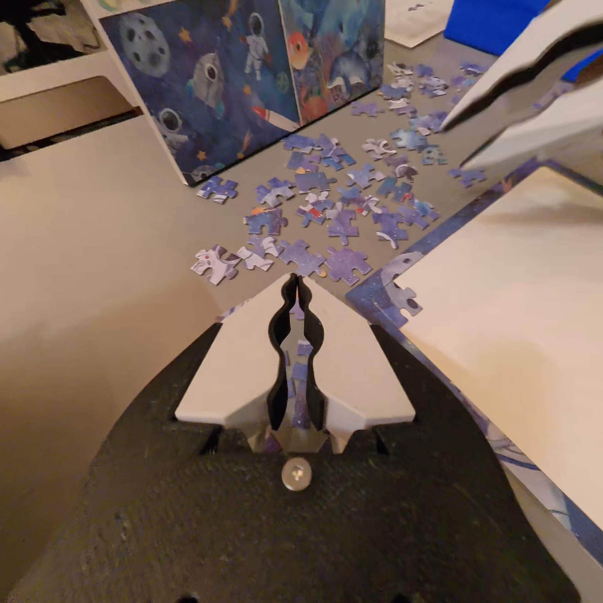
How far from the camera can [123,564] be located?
0.040 metres

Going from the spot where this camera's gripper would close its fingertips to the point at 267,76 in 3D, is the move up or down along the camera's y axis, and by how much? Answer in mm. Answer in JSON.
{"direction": "up", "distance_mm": 202}

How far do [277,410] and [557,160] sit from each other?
1.328 ft

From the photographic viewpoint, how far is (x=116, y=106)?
0.989 ft

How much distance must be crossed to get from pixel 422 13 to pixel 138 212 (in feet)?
2.025

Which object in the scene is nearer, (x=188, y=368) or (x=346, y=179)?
(x=188, y=368)

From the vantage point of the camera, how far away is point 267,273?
0.677ft

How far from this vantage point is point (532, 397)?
0.168m

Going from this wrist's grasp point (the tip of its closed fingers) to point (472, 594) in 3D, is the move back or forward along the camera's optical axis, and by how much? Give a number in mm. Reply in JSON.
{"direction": "back", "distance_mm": 115}

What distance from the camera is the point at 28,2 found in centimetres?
119.6

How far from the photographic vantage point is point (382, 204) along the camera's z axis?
0.802 ft

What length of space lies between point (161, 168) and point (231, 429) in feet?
0.933

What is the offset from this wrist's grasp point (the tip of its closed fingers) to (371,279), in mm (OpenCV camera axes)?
(56, -4, 52)

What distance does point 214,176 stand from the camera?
0.252m

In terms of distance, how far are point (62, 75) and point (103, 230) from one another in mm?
289

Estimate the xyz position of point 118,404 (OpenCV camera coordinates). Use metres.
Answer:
(-0.114, 0.065, 0.159)

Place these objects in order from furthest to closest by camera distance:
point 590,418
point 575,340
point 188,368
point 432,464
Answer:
point 575,340 > point 590,418 > point 188,368 > point 432,464

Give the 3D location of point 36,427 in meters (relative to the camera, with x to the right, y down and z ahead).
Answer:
(-0.159, 0.075, 0.152)

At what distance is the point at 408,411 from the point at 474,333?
0.515ft

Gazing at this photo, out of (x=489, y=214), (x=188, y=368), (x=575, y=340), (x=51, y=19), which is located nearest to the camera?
(x=188, y=368)

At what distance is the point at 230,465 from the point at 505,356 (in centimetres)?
20.5

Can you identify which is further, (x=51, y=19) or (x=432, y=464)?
(x=51, y=19)

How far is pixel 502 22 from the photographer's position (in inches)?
14.29

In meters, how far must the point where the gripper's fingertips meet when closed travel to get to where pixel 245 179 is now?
0.159

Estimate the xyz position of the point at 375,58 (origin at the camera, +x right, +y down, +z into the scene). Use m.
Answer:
(0.092, -0.300, 0.313)

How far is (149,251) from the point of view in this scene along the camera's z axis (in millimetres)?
211

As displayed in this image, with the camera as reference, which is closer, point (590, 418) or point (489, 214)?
point (590, 418)
